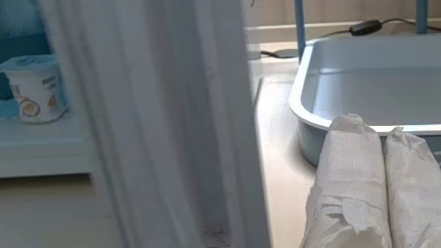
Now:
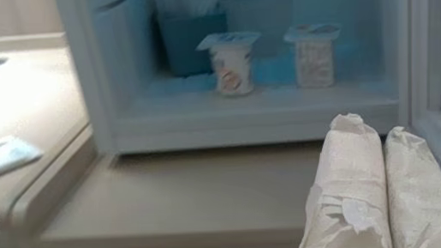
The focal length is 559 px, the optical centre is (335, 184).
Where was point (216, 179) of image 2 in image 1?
out of view
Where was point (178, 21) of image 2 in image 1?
out of view
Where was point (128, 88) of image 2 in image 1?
out of view
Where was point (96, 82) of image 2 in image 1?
out of view
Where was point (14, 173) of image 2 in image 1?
out of view
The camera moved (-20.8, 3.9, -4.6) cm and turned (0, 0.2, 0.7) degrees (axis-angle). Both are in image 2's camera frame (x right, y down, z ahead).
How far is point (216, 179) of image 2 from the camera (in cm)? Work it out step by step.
Match in image 1: out of view, so can't triangulate
Estimated depth ≈ 58.8 cm
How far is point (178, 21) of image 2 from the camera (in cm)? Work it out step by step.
Match in image 1: out of view, so can't triangulate
Estimated depth ≈ 67.5 cm
